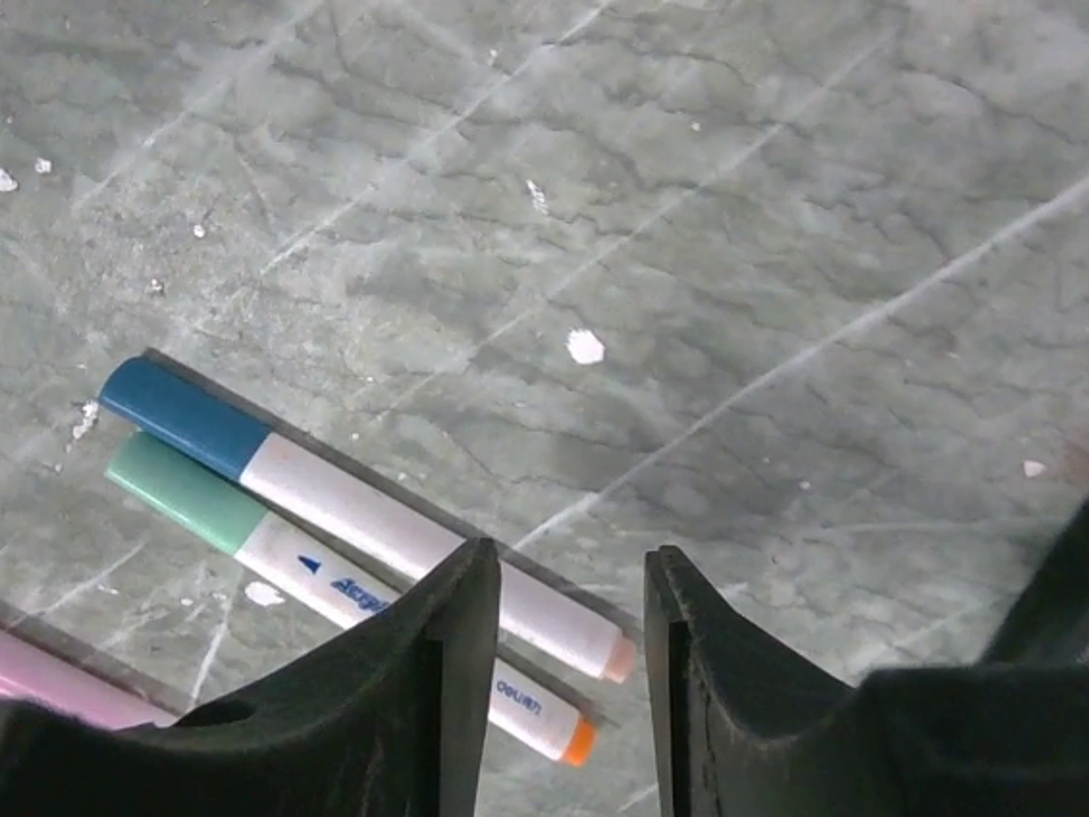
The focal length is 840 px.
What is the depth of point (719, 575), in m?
0.188
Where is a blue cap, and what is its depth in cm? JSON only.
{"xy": [176, 413], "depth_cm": 16.6}
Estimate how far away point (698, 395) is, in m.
0.170
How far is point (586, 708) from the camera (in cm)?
20.5
